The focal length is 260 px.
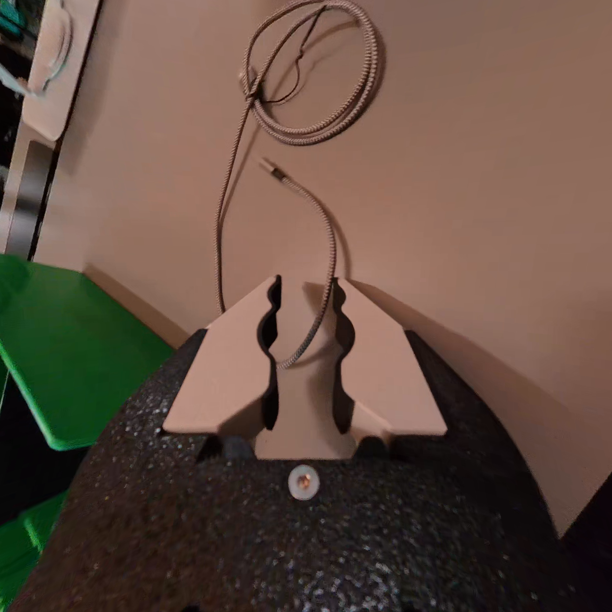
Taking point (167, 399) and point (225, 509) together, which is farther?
point (167, 399)

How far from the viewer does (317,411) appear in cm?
16.1

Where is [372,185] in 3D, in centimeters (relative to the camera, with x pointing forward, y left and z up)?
(15.1, -3.9, 7.1)

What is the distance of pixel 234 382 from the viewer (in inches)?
2.94

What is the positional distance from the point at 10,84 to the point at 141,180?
282 mm

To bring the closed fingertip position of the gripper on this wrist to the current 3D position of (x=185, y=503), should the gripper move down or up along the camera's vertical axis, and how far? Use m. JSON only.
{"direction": "down", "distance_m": 0.051}

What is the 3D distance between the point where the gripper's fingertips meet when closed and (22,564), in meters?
0.315

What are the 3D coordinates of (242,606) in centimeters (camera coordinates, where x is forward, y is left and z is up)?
(3.7, 0.9, -4.3)

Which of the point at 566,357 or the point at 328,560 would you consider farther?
the point at 566,357

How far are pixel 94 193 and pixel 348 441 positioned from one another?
37.4 cm

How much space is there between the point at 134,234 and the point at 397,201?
0.252m

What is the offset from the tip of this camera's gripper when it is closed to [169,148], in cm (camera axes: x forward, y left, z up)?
(8.6, 12.7, 13.2)

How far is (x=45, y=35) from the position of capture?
14.17 inches

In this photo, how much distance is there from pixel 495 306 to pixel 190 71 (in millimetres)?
304

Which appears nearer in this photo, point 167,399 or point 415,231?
point 167,399

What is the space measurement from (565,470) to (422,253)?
0.368 feet

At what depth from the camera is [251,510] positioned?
0.046m

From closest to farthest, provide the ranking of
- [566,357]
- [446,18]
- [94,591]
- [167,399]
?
[94,591] → [167,399] → [566,357] → [446,18]

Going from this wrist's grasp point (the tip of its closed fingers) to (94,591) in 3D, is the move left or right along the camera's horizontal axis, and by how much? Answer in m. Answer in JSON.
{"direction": "left", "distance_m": 0.031}

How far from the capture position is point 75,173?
0.323 meters

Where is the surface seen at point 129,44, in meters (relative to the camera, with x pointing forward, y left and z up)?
(0.277, 0.190, 0.282)

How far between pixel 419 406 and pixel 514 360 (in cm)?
8.2

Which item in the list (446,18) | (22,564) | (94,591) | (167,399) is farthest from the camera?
(22,564)

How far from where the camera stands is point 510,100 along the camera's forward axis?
0.122 metres

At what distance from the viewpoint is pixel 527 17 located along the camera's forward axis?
120mm

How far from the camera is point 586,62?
110mm

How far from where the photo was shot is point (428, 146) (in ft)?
0.452
